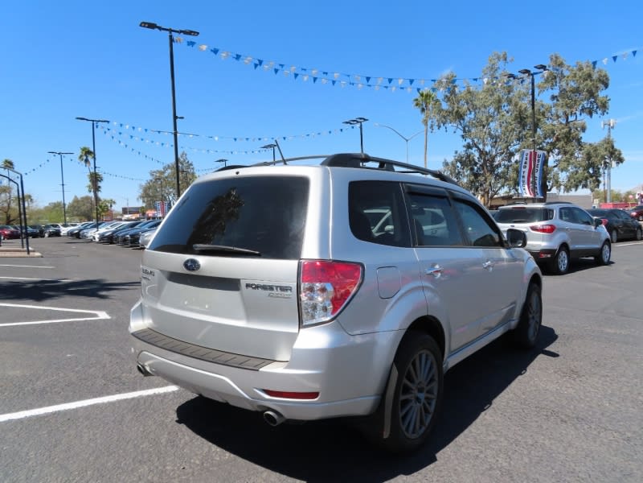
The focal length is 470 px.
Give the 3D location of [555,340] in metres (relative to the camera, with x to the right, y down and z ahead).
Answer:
(2.83, 1.20, 5.73)

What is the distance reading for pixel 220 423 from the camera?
11.6ft

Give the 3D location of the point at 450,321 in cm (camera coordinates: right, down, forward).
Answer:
(95, 59, 349)

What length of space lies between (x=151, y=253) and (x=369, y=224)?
157 cm

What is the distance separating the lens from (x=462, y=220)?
415cm

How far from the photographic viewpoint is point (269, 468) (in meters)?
2.90

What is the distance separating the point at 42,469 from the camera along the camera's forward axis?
113 inches

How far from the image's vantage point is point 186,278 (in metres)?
3.03

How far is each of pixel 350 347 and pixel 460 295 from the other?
144 cm

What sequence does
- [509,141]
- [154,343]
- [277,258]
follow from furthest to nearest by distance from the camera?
[509,141] > [154,343] > [277,258]

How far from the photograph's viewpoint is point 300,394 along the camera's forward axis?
250cm

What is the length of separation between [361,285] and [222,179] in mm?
1301

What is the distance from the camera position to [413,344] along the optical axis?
2980 mm

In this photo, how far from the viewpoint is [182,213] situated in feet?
11.2

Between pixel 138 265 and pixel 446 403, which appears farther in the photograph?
pixel 138 265

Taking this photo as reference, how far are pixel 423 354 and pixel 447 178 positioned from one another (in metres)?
1.71

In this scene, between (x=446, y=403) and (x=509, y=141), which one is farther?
(x=509, y=141)

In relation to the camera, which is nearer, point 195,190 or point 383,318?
point 383,318

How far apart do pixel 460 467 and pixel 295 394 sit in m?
1.21

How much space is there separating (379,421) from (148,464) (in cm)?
145

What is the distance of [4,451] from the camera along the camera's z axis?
10.1ft

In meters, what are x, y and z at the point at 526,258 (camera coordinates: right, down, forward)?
(2.23, 0.19, 5.15)

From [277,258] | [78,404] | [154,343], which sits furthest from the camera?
[78,404]
